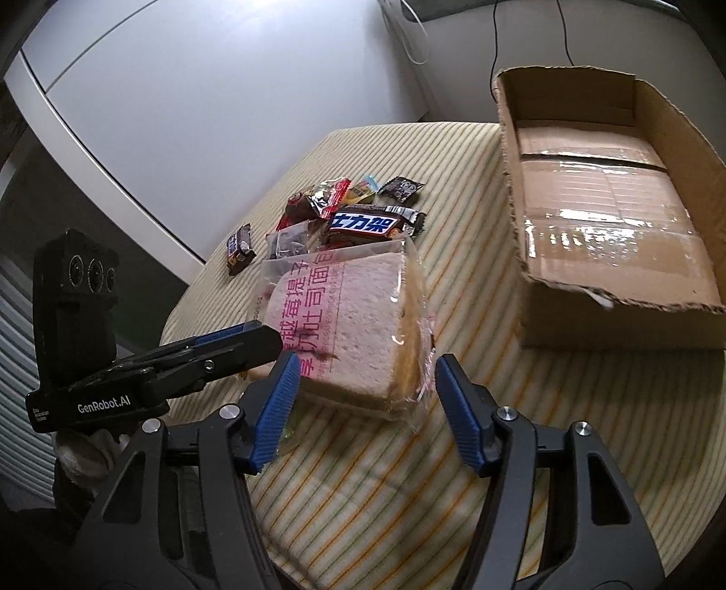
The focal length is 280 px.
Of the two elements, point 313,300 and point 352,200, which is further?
point 352,200

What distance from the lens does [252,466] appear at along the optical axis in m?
0.060

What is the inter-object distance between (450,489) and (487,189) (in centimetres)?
20.5

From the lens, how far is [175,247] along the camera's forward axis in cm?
32.4

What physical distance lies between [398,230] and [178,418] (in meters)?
0.268

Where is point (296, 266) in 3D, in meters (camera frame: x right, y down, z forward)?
(-0.042, -0.013, 0.167)

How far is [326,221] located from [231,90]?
28.8 centimetres

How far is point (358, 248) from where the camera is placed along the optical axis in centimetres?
15.9

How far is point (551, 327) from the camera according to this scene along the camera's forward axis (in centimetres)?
10.0

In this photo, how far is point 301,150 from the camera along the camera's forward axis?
42.4 centimetres

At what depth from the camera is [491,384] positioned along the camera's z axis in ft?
0.408

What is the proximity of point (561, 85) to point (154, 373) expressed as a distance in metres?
0.373

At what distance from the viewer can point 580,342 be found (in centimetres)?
10.0

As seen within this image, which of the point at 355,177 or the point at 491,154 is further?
the point at 355,177

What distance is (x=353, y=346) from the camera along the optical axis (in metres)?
0.129

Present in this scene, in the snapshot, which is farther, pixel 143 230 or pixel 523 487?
pixel 143 230

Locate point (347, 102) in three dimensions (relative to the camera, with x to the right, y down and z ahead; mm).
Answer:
(-34, -349, 446)

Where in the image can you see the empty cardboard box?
(604,218)
